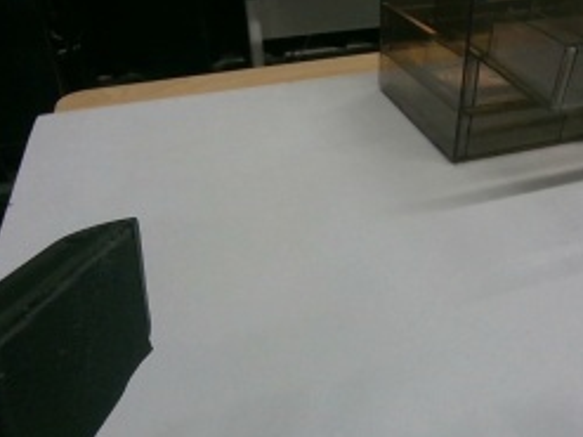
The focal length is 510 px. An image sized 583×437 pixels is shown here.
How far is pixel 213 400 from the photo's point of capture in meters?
0.200

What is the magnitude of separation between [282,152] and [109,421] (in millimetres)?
202

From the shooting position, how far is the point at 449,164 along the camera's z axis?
0.322 meters

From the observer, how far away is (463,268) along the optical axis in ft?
0.802

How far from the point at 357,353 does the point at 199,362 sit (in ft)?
0.213

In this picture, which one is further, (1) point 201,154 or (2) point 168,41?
(2) point 168,41

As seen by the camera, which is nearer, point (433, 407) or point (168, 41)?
point (433, 407)

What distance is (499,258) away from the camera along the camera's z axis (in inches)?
9.73

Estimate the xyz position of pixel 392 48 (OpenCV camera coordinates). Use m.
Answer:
(0.076, -0.126, 0.373)

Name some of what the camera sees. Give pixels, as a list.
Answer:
- box [577, 43]

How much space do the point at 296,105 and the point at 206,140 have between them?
0.261ft

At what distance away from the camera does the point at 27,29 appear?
1355 millimetres

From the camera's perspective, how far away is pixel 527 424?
17.7 cm

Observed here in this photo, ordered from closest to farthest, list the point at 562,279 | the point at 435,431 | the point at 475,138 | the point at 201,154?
1. the point at 435,431
2. the point at 562,279
3. the point at 475,138
4. the point at 201,154

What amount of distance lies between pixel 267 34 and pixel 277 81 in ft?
4.483

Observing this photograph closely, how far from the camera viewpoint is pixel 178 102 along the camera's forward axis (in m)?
0.422

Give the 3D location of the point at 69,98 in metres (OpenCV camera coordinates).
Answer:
(-0.206, -0.113, 0.506)

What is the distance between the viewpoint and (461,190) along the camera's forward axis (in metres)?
0.297
